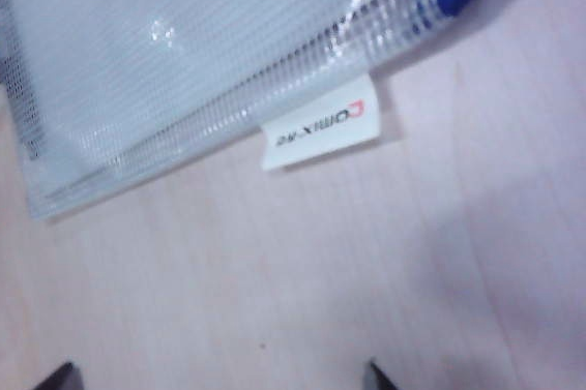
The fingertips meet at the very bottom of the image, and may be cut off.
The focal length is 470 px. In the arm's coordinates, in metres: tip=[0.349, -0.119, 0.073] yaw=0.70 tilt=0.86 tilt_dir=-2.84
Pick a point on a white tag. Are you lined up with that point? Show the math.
White tag: at (322, 133)
Going straight down, the gripper lands at: (361, 307)
Gap right in the image ≈ -0.017 m
Gap up in the image ≈ 0.045 m
Image right, in the arm's axes = (cos(yaw), sin(yaw)) = (cos(0.70), sin(0.70)) = (0.765, 0.644)
Image up, in the arm's axes = (-sin(yaw), cos(yaw)) = (-0.644, 0.765)
Move = gap right * image right + gap up * image up = -0.017 * (0.765, 0.644) + 0.045 * (-0.644, 0.765) = (-0.042, 0.023) m
Goal = tip + move = (0.349, -0.119) + (-0.042, 0.023) = (0.307, -0.096) m
Length of the move = sqrt((-0.042)^2 + 0.023^2) = 0.048 m
Lined up (within 0.02 m)? 0.048 >= 0.02, so no
